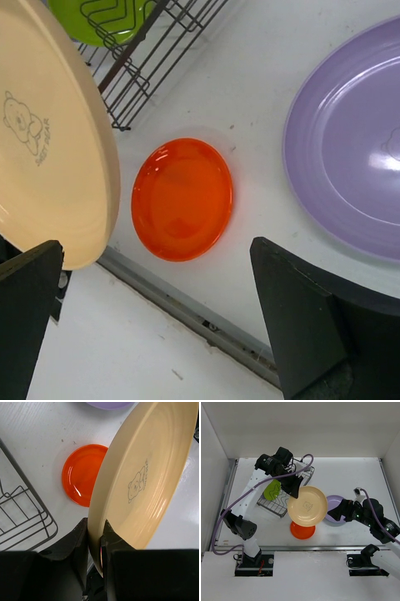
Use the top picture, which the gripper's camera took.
<question>How far should the hand move laterally to line up with the lavender plate at pixel (375, 150) in centimetres? Leave out the unit. Count left as positive.</question>
<answer>-18.0</answer>
<question>How much does the wrist need to advance for the fingertips to be even with the lavender plate at pixel (375, 150) in centimetres? Leave out the unit.</question>
<answer>12.8</answer>
